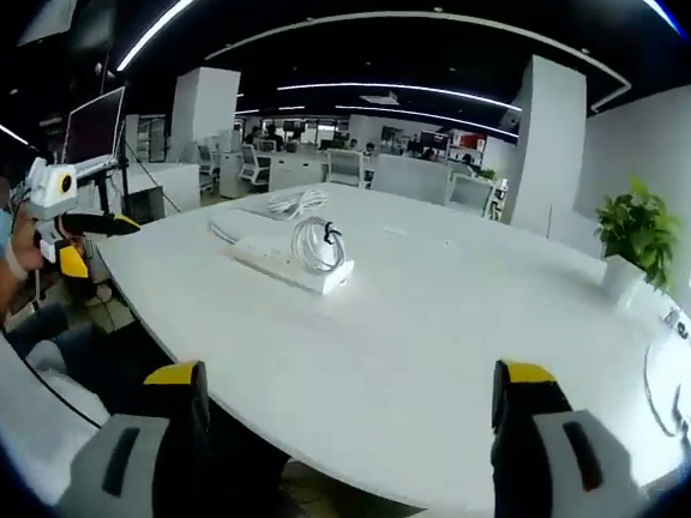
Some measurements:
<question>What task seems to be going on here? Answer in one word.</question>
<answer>Manipulation</answer>
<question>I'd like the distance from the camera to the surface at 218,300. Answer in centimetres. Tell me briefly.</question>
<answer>About 31.2 centimetres from the camera.</answer>
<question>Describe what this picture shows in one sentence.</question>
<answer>A wide-angle view from a gripper with yellow-tipped jaws shows a large white table with a long white object and coiled cables on it, a potted plant to the right, and an open office with desks and chairs behind.</answer>
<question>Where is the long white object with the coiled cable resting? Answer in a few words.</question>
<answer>on the white table</answer>
